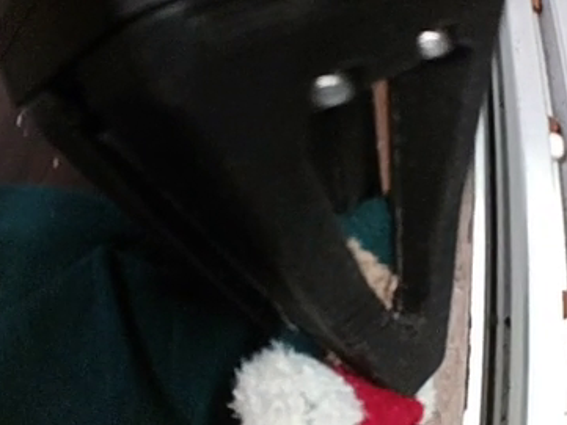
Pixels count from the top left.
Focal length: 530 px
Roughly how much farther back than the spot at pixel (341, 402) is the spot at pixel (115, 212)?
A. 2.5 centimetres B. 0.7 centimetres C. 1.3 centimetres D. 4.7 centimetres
D

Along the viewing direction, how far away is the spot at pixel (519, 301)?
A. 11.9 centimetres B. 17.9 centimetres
A

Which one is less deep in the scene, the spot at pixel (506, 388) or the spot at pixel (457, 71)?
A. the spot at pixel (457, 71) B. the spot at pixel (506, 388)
A

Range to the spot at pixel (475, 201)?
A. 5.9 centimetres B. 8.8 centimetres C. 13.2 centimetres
C

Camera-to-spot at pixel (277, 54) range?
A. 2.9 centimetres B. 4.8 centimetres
B

